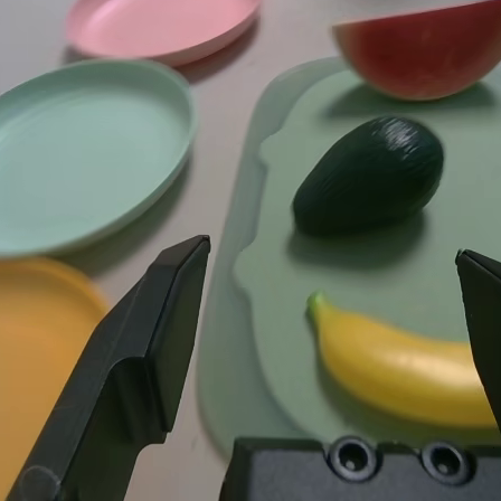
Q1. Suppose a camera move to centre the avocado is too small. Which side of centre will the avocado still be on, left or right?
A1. right

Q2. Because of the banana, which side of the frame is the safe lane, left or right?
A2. left

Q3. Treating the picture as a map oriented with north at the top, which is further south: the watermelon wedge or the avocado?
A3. the avocado

